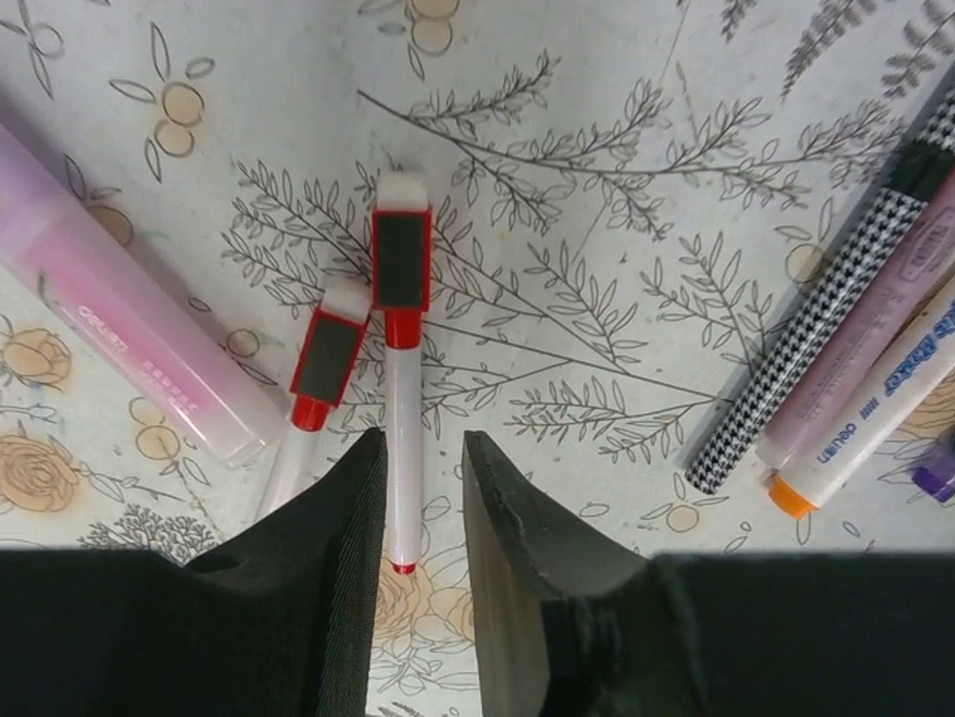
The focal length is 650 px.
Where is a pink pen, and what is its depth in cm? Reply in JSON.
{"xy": [925, 253], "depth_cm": 14.2}
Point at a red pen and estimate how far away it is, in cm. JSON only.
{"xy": [402, 209], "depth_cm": 14.3}
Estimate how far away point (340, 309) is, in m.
0.15
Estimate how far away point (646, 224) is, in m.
0.15
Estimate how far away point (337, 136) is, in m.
0.15
